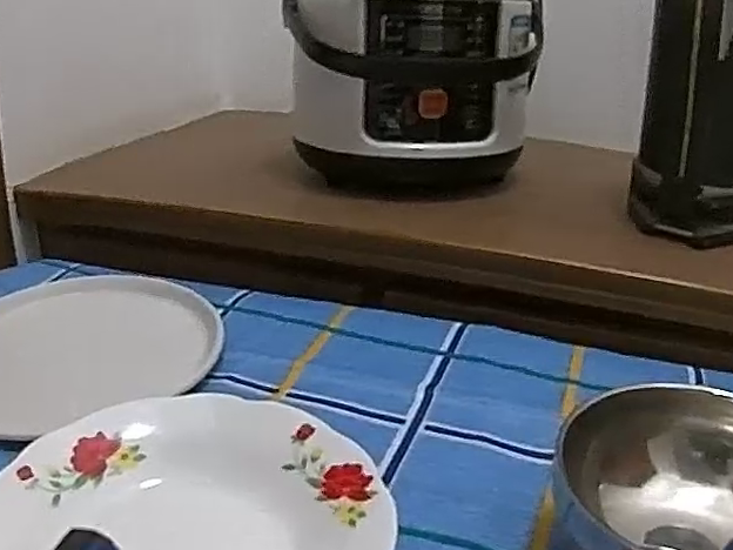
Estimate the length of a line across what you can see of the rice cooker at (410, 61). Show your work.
Actual size ≈ 20.1 cm
Edges: (293, 65), (538, 57)
Size in the image = √((538 − 293)² + (65 − 57)²) = 245 px
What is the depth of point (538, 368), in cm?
44.2
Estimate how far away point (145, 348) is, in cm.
43.8
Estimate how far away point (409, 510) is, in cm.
32.6
